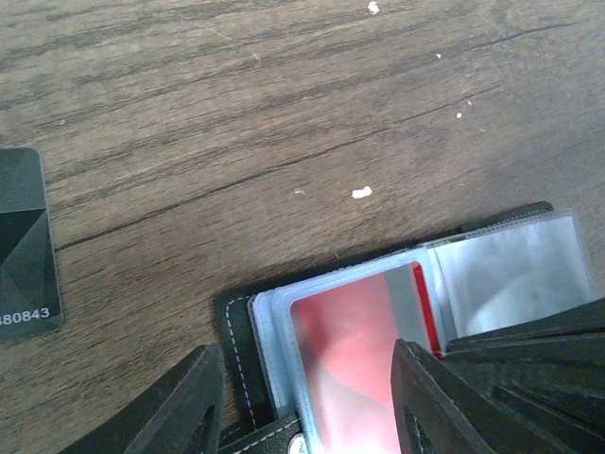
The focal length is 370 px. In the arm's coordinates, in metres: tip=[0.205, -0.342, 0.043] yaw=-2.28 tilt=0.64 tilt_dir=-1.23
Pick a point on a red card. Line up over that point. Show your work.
Red card: pixel (354, 350)
Spot straight below the gripper: (288, 351)
Gap right in the picture ≈ 0.023 m
Gap up in the picture ≈ -0.002 m
Picture right, in the arm's axes = (cos(yaw), sin(yaw)) = (cos(-2.28), sin(-2.28)) = (-0.651, -0.759)
Picture up, in the arm's axes = (-sin(yaw), cos(yaw)) = (0.759, -0.651)
Move = gap right × picture right + gap up × picture up = 0.023 × (-0.651, -0.759) + (-0.002) × (0.759, -0.651) = (-0.016, -0.016) m
Goal = tip + move = (0.205, -0.342) + (-0.016, -0.016) = (0.189, -0.358) m
Distance to move = √((-0.016)² + (-0.016)²) = 0.023 m
Lined up before the move (within 0.02 m)? 0.023 ≥ 0.02, so no
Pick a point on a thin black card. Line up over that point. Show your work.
Thin black card: pixel (24, 246)
Spot straight below the gripper: (288, 351)
Gap right in the picture ≈ -0.073 m
Gap up in the picture ≈ 0.032 m
Picture right, in the arm's axes = (cos(yaw), sin(yaw)) = (cos(-2.28), sin(-2.28)) = (-0.651, -0.759)
Picture up, in the arm's axes = (-sin(yaw), cos(yaw)) = (0.759, -0.651)
Move = gap right × picture right + gap up × picture up = -0.073 × (-0.651, -0.759) + 0.032 × (0.759, -0.651) = (0.072, 0.035) m
Goal = tip + move = (0.205, -0.342) + (0.072, 0.035) = (0.277, -0.307) m
Distance to move = √(0.072² + 0.035²) = 0.080 m
Lined up before the move (within 0.02 m)? 0.080 ≥ 0.02, so no
